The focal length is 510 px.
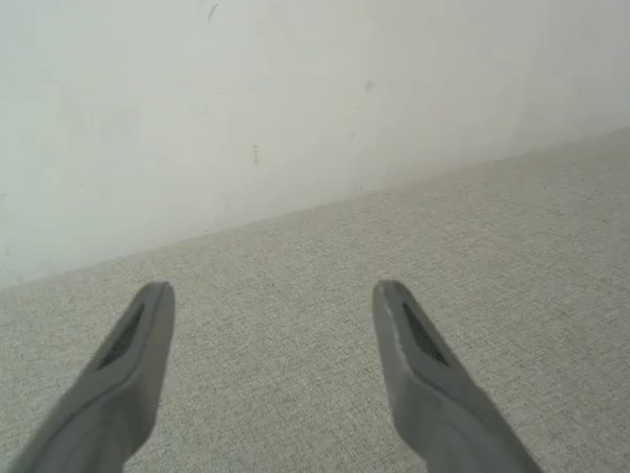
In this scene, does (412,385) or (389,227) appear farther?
(389,227)

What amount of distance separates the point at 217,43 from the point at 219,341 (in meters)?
0.277

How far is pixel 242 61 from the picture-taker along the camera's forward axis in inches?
17.32

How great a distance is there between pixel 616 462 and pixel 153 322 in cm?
17.3

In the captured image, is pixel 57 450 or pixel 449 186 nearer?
pixel 57 450

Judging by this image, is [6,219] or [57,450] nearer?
[57,450]

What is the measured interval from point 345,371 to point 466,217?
14.9 cm

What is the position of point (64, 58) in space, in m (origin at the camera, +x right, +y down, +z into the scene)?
(-0.190, -0.134, 0.375)

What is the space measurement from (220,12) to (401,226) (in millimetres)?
235

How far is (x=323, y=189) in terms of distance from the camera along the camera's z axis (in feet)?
1.814

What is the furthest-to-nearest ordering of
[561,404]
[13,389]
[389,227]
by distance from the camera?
[389,227] > [13,389] > [561,404]

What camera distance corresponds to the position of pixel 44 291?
303 millimetres

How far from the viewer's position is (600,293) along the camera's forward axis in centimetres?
25.6

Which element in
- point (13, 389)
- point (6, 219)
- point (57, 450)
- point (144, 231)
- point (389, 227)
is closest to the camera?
point (57, 450)

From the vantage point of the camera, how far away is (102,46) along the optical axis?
38.2cm

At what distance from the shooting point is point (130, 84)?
0.407m

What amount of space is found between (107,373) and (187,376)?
0.160m

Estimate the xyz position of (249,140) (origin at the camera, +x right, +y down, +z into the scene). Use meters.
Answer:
(-0.062, -0.091, 0.482)

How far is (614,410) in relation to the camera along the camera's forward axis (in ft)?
0.655

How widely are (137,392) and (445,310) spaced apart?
19.7cm

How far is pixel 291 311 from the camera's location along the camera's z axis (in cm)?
26.2

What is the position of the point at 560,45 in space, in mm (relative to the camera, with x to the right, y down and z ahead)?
(289, -225, 609)

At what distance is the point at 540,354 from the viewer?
0.736 feet
